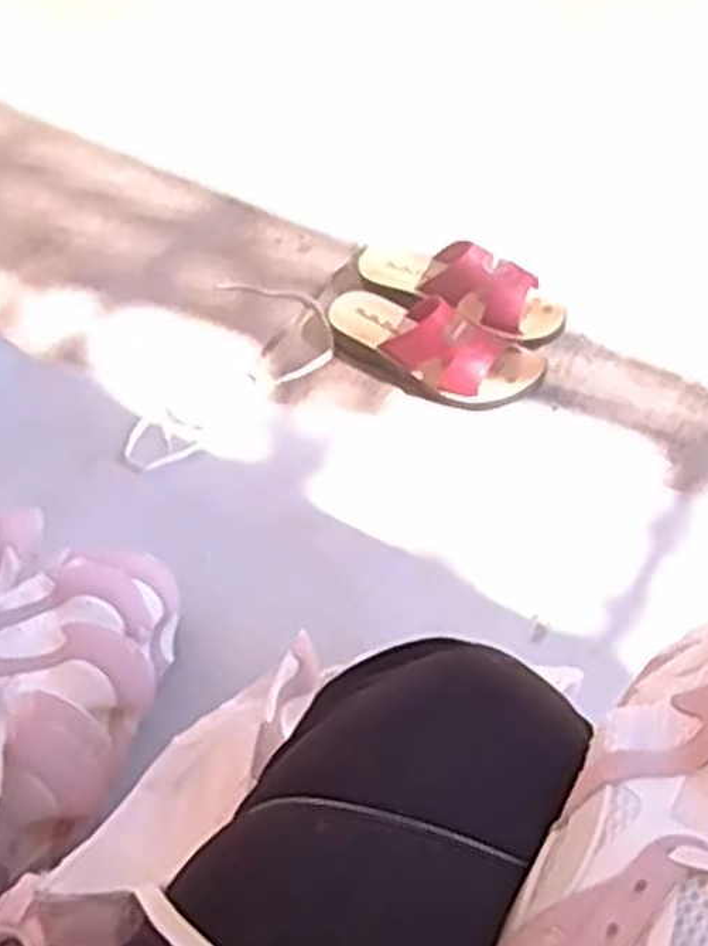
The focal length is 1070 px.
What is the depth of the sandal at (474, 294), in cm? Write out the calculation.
Edge pixels: (359, 252), (566, 320)
Real size ≈ 22.6 cm
Size in the image = √((566 - 359)² + (320 - 252)²) = 218 px
Depth = focal length × real size / size in the image = 1070 × 22.6 / 218 = 110.9 cm
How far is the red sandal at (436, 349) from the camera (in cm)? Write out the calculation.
Edge pixels: (339, 294), (527, 395)
Real size ≈ 21.2 cm
Size in the image = √((527 - 339)² + (395 - 294)²) = 213 px
Depth = focal length × real size / size in the image = 1070 × 21.2 / 213 = 106.5 cm
